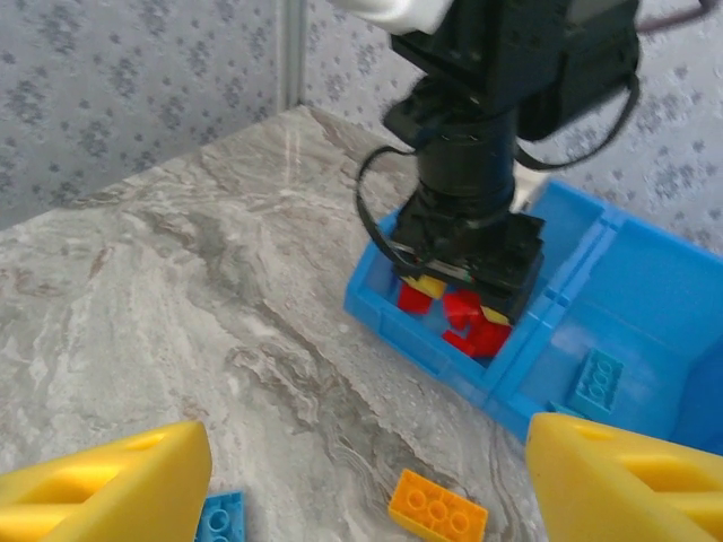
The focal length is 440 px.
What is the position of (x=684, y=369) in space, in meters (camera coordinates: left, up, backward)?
(-0.325, -0.099, -0.441)

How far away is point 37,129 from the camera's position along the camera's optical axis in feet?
1.65

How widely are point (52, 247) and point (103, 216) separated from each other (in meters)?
0.07

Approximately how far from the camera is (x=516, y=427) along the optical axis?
0.34 m

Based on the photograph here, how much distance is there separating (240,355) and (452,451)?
20.0 centimetres

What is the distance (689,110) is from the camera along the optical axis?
486 millimetres

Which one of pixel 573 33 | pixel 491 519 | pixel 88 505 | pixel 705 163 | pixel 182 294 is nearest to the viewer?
pixel 88 505

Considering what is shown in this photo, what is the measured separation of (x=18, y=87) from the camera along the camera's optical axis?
468 millimetres

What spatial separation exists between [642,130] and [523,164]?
0.988ft

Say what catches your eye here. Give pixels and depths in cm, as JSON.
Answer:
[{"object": "tabletop", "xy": [171, 283], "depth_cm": 44.6}, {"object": "orange brick", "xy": [438, 507], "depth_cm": 30.5}]

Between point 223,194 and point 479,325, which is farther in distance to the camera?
point 223,194

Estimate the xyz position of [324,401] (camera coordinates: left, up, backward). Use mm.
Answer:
(33, -110, -375)

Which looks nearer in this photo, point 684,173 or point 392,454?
point 392,454

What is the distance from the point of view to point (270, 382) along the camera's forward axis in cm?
38.2

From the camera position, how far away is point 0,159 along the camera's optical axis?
48.9cm

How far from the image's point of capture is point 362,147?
688 millimetres

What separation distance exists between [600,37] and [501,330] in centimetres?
23.7

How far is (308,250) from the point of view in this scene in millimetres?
507
